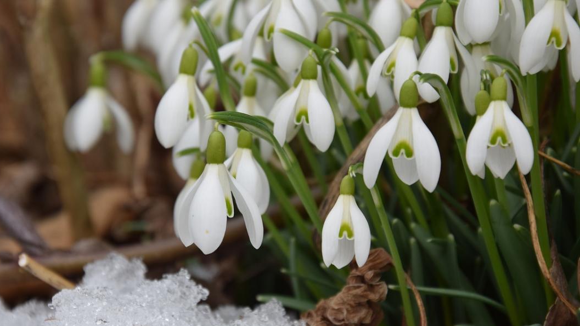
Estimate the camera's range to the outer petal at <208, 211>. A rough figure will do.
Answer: Approximately 256 mm
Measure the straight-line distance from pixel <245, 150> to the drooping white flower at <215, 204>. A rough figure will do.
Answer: Approximately 25 mm
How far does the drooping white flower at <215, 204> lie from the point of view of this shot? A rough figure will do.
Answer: Approximately 256 mm
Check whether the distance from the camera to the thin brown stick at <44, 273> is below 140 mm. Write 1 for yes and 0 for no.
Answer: 0
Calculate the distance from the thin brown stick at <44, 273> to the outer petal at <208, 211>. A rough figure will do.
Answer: Approximately 89 mm
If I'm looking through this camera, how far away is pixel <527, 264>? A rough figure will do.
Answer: Approximately 283 mm
